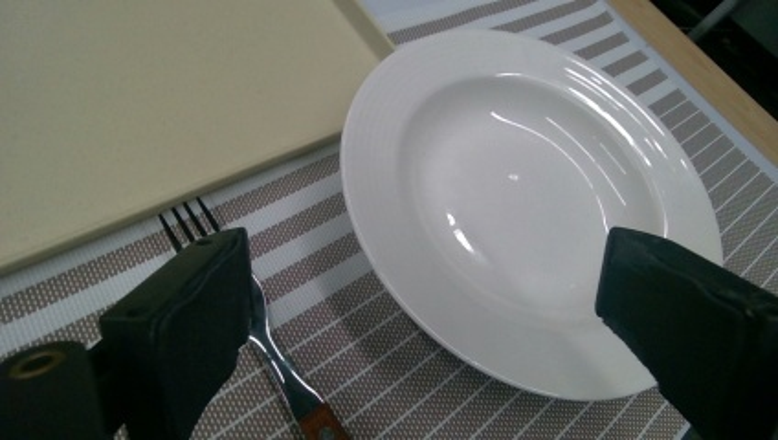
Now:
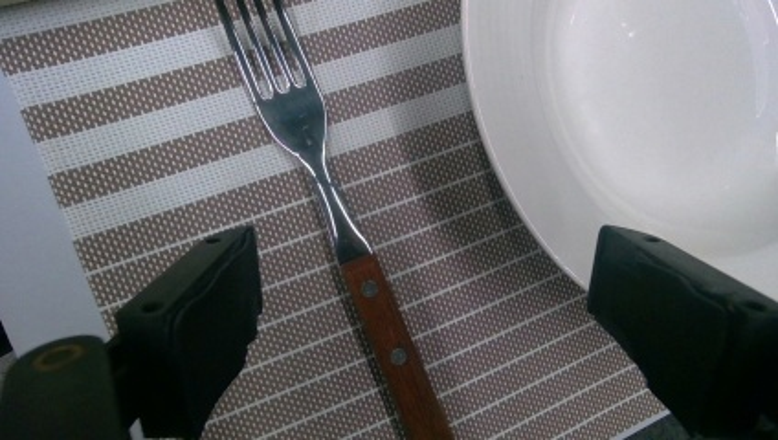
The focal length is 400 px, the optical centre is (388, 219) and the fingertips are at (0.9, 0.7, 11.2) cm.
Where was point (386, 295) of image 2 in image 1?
[344, 438]
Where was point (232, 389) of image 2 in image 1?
out of view
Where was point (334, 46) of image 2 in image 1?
[263, 244]
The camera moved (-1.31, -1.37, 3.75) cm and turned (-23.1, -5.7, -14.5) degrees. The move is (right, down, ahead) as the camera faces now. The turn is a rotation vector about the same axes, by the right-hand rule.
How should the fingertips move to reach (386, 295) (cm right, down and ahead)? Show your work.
Match in image 1: (344, 438)
Lens distortion: small
With the camera's turn undone = (344, 438) rotated by (23.1, 5.7, 14.5) degrees = (359, 248)
Parallax in y = 248 − 295 = -47 px
Pixels from centre = 248 − 219 = 29 px
Depth = (focal length × move down − pixels from centre × move ahead) / parallax = (400 × (-1.37) − 29 × 3.75) / (-47) = (-548 − 108.75) / (-47) = -656.75 / (-47) = 14.0 cm
Right of the camera = (x − centre x) × depth / focal length = (386 − 388) × 14.0 / 400 = -0.1 cm
Down from the camera = (y − centre y) × depth / focal length = (295 − 219) × 14.0 / 400 = 2.7 cm
From the fingertips = (right, down, depth) − fingertips = (-0.1, 2.7, 14.0) − (0.9, 0.7, 11.2) = (-1.0, 2.0, 2.8) cm
Is that point where the fingertips would close? no
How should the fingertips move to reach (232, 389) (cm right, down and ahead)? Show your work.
Match in image 1: out of view, so can't triangulate
Estimated depth ≈ 14.3 cm
Right of the camera = (x − centre x) × depth / focal length = (232 − 388) × 14.3 / 400 = -5.6 cm
Down from the camera = (y − centre y) × depth / focal length = (389 − 219) × 14.3 / 400 = 6.1 cm
From the fingertips = (right, down, depth) − fingertips = (-5.6, 6.1, 14.3) − (0.9, 0.7, 11.2) = (-6.5, 5.4, 3.1) cm
Is that point where the fingertips would close? no
